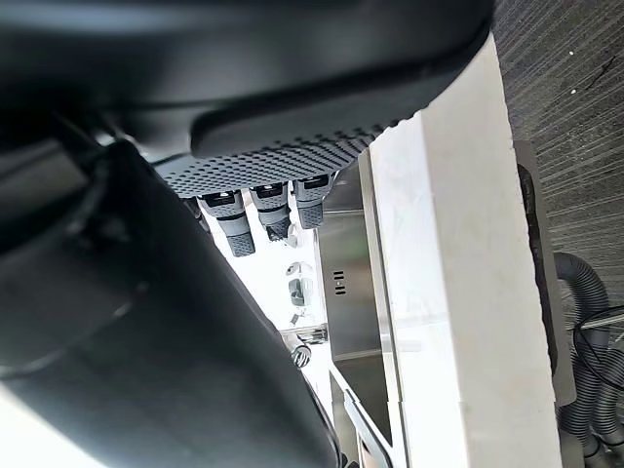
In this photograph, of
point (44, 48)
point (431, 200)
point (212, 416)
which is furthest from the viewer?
point (431, 200)

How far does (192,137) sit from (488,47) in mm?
190

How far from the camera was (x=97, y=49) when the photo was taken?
4.1 centimetres

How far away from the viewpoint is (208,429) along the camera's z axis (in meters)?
0.07

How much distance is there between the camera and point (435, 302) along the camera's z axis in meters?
0.17

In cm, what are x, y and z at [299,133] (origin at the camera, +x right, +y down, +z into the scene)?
(-0.3, -2.5, 6.7)

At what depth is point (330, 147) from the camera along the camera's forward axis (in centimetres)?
7.8

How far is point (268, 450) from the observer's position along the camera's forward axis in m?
0.08

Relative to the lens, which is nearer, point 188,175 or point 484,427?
point 188,175

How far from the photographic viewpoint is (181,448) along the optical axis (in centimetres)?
6.3

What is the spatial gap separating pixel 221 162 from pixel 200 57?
0.102ft

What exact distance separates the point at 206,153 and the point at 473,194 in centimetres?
14.7

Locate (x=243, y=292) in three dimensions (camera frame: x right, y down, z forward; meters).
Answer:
(-0.017, 0.012, 0.072)

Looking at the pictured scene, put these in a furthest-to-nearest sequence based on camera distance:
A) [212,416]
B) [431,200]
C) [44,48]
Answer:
1. [431,200]
2. [212,416]
3. [44,48]

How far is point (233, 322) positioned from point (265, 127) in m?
0.04

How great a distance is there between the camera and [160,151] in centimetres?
6.3

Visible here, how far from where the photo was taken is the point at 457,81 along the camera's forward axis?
16.0cm

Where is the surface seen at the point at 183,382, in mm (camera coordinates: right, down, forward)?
(-26, 28, 60)

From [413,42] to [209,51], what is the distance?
0.03 meters

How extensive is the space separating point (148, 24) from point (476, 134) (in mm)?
172

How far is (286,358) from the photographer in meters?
0.08

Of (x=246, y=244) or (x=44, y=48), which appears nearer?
(x=44, y=48)

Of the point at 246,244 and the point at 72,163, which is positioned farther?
the point at 246,244
